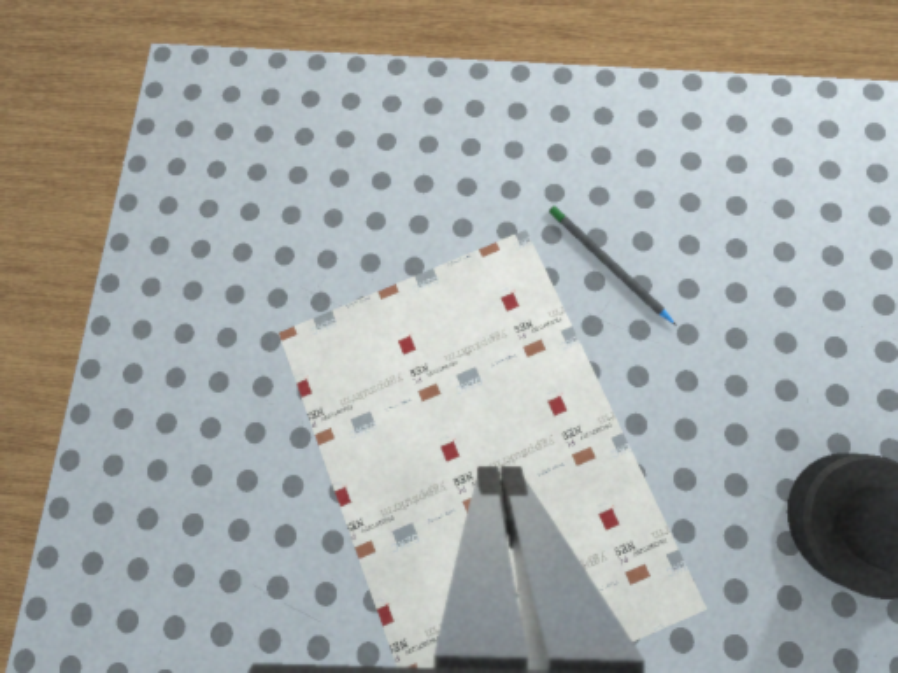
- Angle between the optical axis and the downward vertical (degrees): 10°
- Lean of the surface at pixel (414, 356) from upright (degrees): 90°
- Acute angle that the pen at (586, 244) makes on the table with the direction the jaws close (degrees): 47°
